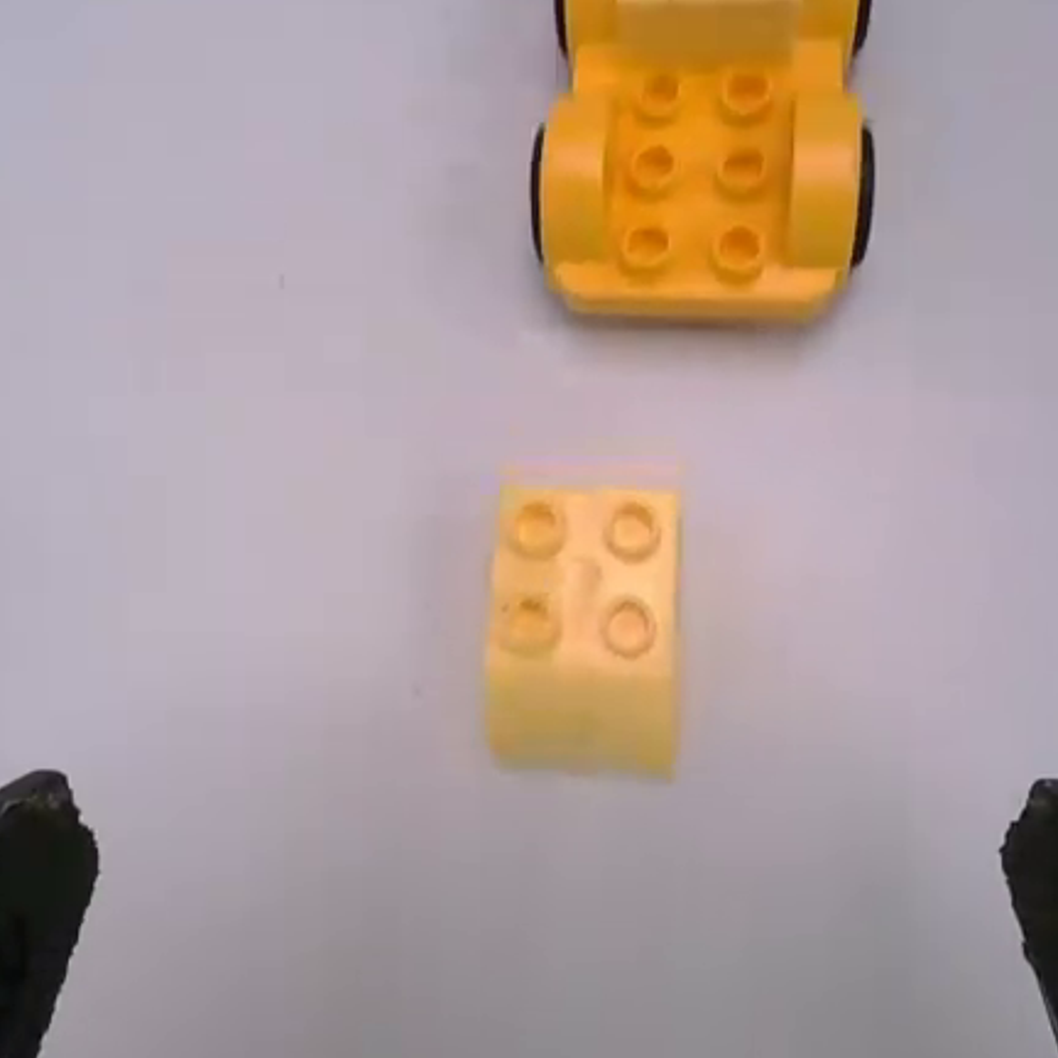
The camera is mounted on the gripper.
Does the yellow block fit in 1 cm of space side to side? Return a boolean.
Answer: False
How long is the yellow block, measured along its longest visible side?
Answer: Approx. 4.8 cm.
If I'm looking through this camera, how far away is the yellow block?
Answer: Approx. 15.5 cm.
